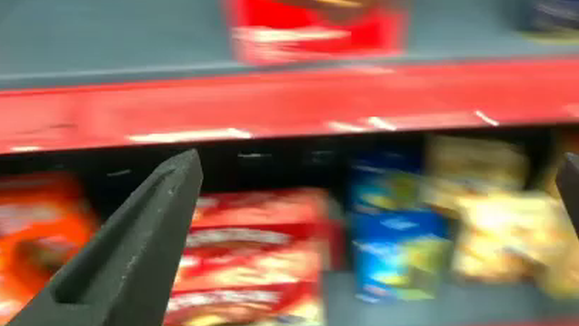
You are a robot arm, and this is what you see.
**Question:** What's the range from the camera to pixel [441, 195], in cm? No need to be exact. Reply in plain English.
**Answer:** Close to 52 cm.

**Question:** What's the range from the camera to pixel [229, 292], in cm? No need to be exact. Reply in plain English.
**Answer:** Close to 53 cm.

**Question:** What's the range from the camera to pixel [269, 221], in cm? No need to be exact. Reply in plain English.
**Answer:** Close to 50 cm.

**Question:** What's the range from the camera to pixel [342, 299], in cm? No need to be exact. Reply in plain English.
**Answer:** Close to 57 cm.

**Question:** What's the range from the camera to pixel [189, 128], in cm? No need to be exact. Reply in plain English.
**Answer:** Close to 30 cm.

**Question:** What's the range from the camera to pixel [349, 200], in cm? No need to be exact. Reply in plain English.
**Answer:** Close to 59 cm.

**Question:** Say how far pixel [342, 299] is from pixel [268, 202]. Give it in cm. No need to be exact. Reply in plain English.
**Answer:** About 17 cm apart.

**Question:** how far away is pixel [268, 202] from the camera in this shot
Give it in cm. No need to be exact. Reply in plain English.
**Answer:** 51 cm.

